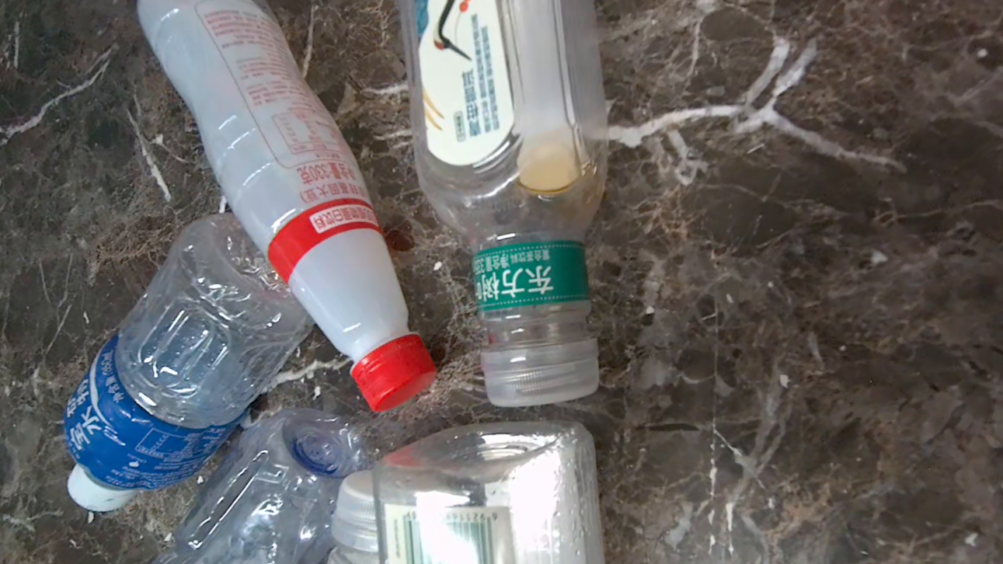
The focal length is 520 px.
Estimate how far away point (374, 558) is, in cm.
17.9
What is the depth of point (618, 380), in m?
0.194
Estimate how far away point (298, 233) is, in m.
0.206
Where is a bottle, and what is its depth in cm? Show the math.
Location: (283, 161)
Endpoints: (235, 213), (348, 148)
Apparent span = √((348 − 235)² + (213 − 148)²) = 130 px
True span ≈ 5.2 cm
Depth = focal length × true span ÷ apparent span = 520 × 5.2 ÷ 130 = 20.8 cm
